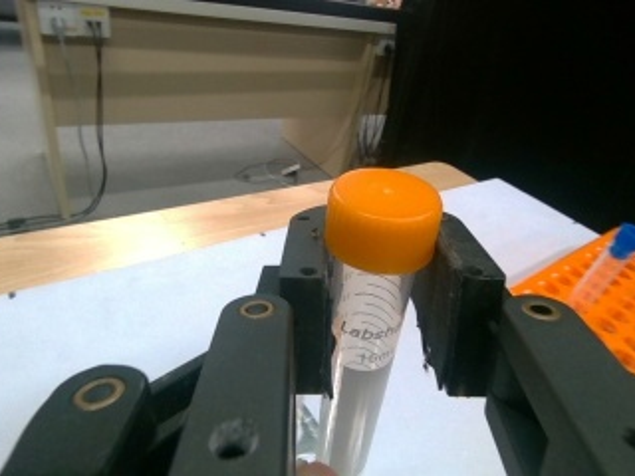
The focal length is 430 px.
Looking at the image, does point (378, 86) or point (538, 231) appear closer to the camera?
point (538, 231)

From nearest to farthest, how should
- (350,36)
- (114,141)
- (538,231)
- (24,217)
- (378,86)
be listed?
(538,231) → (24,217) → (350,36) → (378,86) → (114,141)

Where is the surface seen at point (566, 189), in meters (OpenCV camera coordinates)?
(0.666, -0.130, 1.130)

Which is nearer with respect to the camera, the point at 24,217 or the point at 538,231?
the point at 538,231

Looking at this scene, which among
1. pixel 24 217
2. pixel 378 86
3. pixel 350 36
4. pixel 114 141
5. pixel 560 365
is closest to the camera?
pixel 560 365

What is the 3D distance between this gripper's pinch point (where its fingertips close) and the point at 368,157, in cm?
180.8

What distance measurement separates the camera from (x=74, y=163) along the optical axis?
1440 mm

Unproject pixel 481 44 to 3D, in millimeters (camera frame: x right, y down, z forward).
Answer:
(499, -588, 1292)

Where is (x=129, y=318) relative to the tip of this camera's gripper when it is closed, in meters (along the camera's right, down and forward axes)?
(-0.142, 0.054, 0.188)

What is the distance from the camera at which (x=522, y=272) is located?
1.421ft

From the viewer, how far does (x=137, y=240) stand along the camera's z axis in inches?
15.92

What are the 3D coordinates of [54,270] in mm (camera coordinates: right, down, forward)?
(-214, 27, 354)

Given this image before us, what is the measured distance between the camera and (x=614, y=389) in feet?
0.17

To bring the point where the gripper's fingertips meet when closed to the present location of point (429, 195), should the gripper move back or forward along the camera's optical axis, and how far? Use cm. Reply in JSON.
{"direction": "back", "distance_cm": 2.5}

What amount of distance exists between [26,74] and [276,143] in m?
1.67

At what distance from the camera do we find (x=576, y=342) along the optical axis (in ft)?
0.20

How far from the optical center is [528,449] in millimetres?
64

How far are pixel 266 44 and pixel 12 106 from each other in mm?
1534

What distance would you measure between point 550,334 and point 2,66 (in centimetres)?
344.3

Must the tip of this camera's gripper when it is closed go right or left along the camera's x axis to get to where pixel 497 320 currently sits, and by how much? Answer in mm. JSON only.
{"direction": "right", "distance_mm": 20}

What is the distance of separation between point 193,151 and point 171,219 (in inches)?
67.14

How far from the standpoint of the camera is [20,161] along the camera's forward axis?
176.3 centimetres

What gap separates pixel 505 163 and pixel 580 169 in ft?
0.74

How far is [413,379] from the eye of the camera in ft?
0.97

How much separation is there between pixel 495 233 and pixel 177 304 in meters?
0.36

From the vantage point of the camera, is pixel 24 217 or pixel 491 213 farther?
pixel 24 217

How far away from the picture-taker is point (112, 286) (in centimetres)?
32.2
